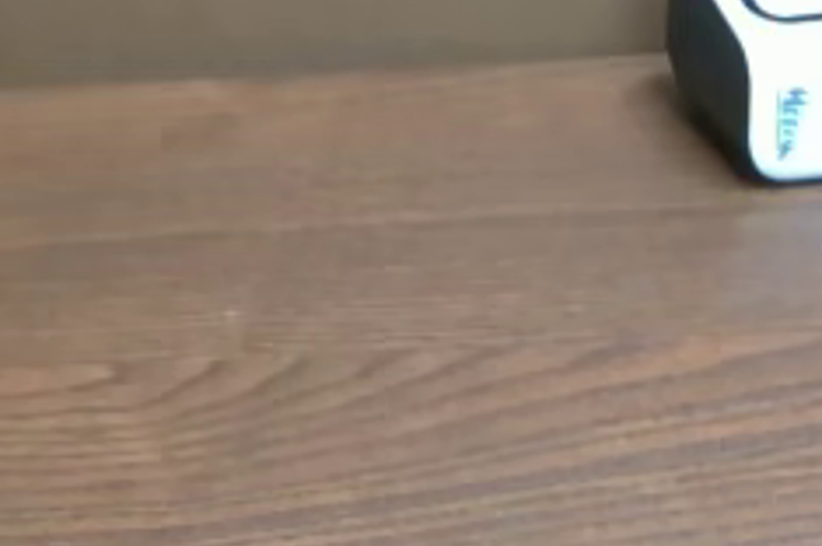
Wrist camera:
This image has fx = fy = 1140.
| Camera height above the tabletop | 24.8 centimeters |
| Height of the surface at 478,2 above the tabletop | 2.9 centimeters |
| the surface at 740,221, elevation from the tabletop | 0.0 centimeters |
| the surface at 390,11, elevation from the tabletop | 2.7 centimeters |
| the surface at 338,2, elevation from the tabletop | 3.3 centimeters |
